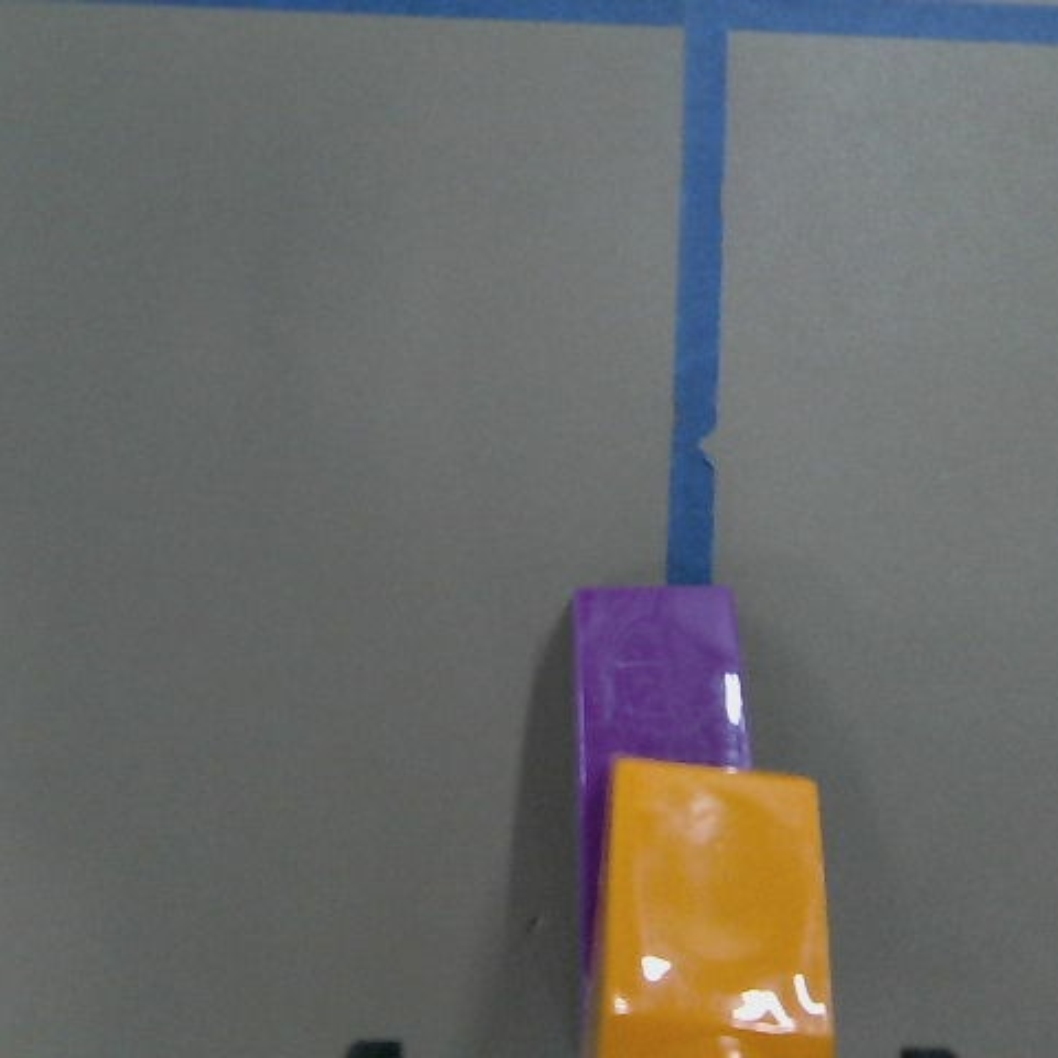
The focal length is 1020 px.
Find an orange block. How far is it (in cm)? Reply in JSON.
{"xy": [710, 924], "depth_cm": 15.0}
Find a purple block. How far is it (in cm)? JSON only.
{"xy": [657, 660], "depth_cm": 19.0}
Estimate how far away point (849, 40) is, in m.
0.237
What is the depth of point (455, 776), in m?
0.212
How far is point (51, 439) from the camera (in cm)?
22.2
